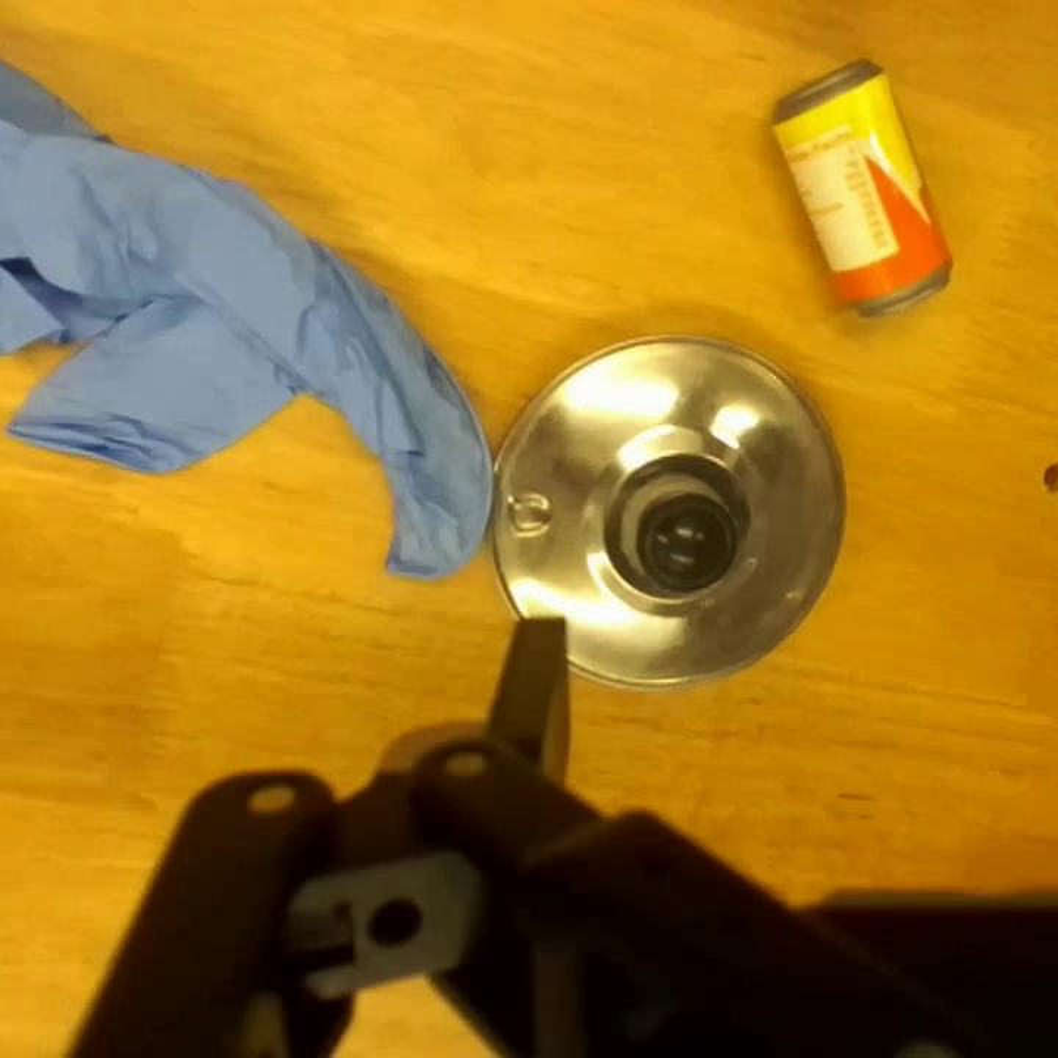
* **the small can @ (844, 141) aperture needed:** 2.7 centimetres.
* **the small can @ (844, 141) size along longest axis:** 5.6 centimetres.
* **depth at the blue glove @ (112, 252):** 22.8 centimetres.
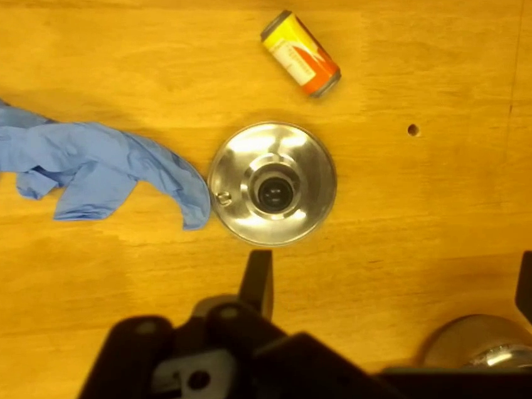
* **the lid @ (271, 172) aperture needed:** 9.3 centimetres.
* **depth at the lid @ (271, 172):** 32.6 centimetres.
